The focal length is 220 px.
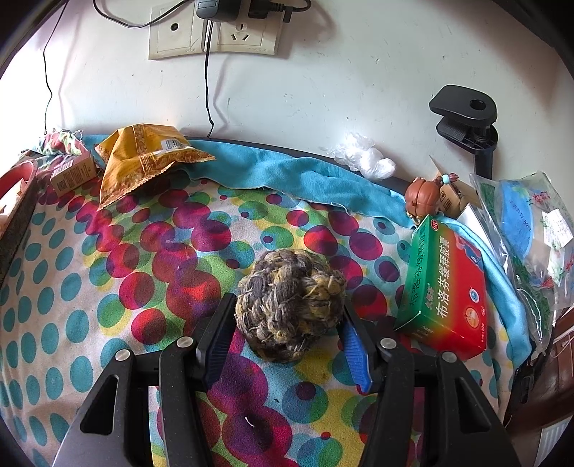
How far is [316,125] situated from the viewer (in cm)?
24.2

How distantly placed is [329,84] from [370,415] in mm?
300

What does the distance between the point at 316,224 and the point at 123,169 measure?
0.183 m

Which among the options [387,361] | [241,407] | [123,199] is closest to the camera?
[387,361]

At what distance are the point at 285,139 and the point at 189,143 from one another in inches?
4.72

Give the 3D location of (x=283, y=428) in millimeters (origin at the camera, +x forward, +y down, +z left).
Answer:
(84, 94, 1)

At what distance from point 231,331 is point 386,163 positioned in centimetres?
22.4

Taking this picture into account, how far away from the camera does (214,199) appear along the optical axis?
0.180 meters

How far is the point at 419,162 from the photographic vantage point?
25.2cm

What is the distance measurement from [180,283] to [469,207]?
0.315 meters

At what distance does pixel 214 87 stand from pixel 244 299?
10.15 inches

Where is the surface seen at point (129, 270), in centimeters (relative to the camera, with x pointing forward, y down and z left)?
(12.5, 1.8, 10.9)

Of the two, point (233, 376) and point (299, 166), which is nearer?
point (233, 376)

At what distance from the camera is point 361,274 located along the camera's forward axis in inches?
6.07

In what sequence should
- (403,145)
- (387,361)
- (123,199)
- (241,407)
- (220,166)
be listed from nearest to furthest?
(387,361), (241,407), (123,199), (220,166), (403,145)

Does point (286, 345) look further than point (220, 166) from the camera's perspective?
No

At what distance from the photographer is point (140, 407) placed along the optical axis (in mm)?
46

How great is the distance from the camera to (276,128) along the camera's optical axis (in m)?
0.250

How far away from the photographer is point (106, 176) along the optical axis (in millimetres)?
150

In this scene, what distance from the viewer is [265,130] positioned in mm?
253

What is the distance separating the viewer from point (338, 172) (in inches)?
8.81

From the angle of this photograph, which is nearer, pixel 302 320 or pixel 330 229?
pixel 302 320

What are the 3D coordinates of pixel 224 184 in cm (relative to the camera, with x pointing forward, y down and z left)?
(19.3, -5.5, 5.7)
